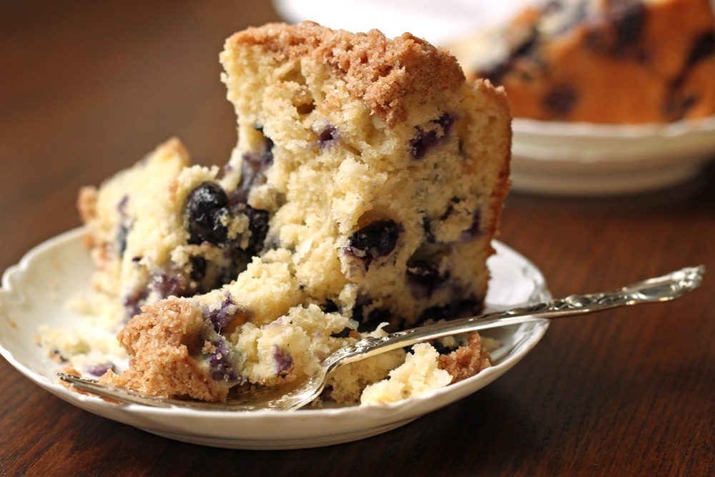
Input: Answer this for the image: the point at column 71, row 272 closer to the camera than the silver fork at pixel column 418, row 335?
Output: no
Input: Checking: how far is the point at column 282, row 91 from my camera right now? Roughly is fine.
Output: 28 cm
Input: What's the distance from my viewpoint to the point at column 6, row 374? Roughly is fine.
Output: 30 cm
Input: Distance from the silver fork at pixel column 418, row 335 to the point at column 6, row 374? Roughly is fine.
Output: 12 cm
